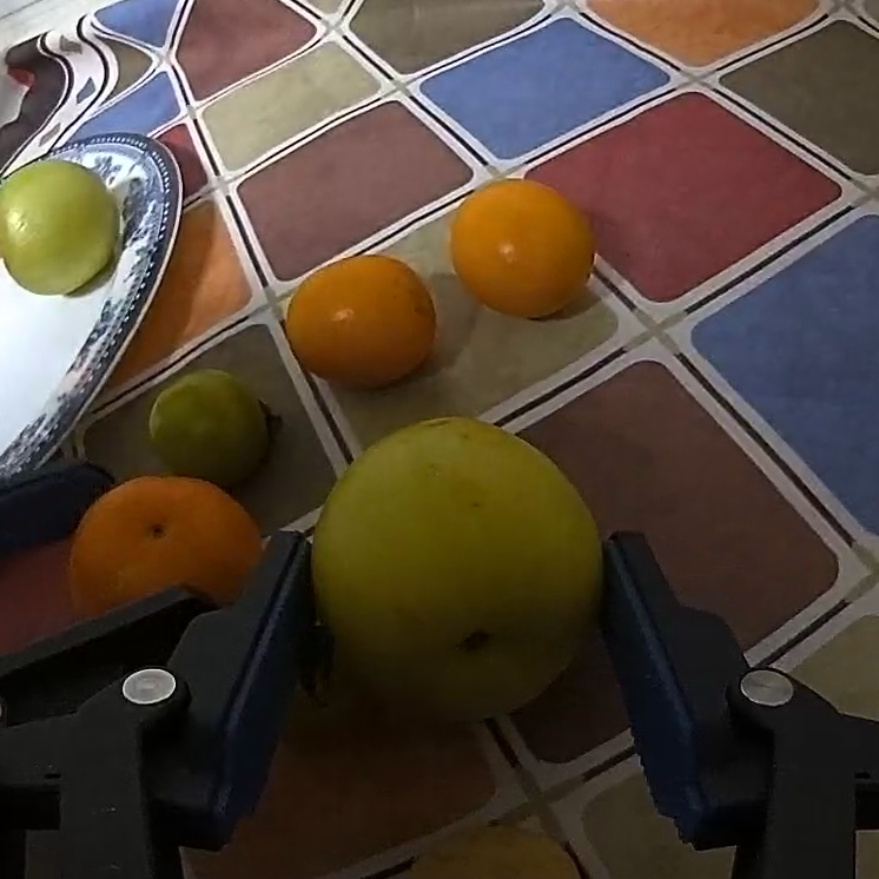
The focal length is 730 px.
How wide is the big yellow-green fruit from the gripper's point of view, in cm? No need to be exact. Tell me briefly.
4 centimeters wide.

